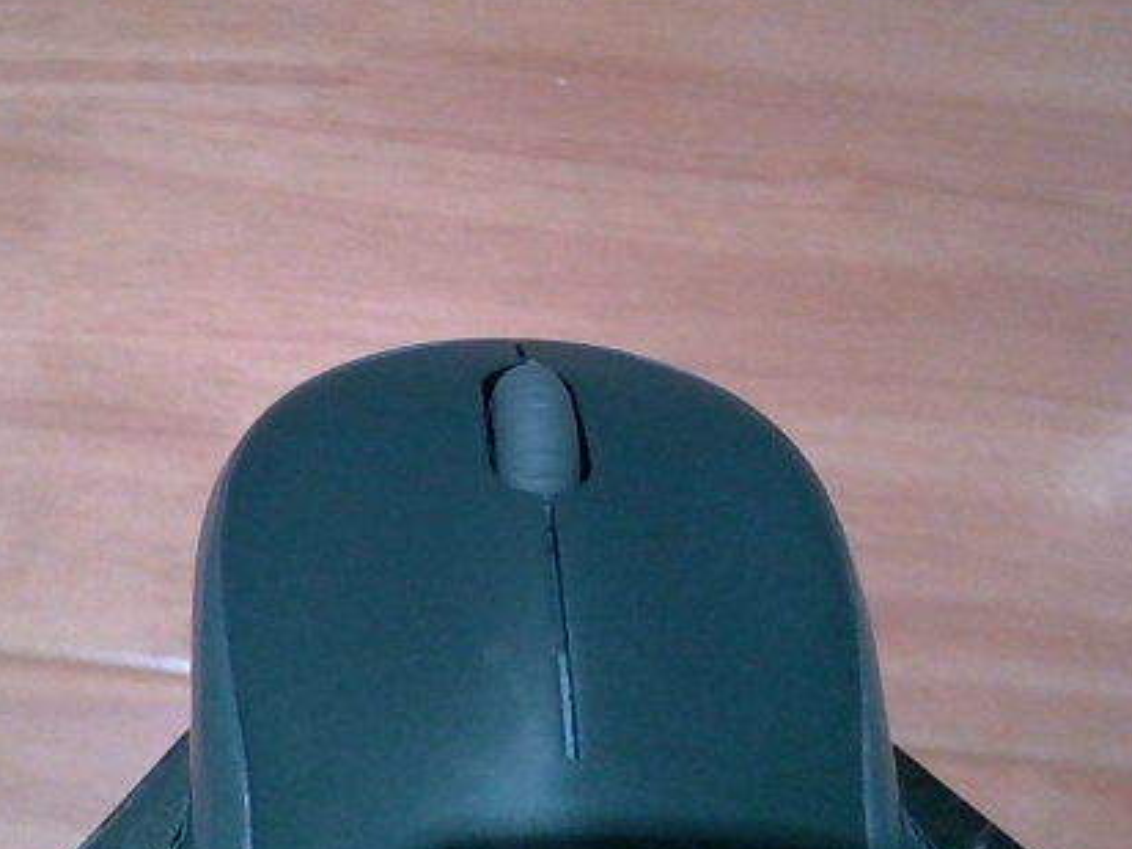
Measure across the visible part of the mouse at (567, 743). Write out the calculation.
Actual size ≈ 5.1 cm
Opposite edges: (191, 746), (889, 742)
Apparent size = √((889 - 191)² + (746 - 742)²) = 698 px
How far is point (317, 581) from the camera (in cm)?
8.3
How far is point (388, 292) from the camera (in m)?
0.24
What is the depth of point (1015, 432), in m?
0.22
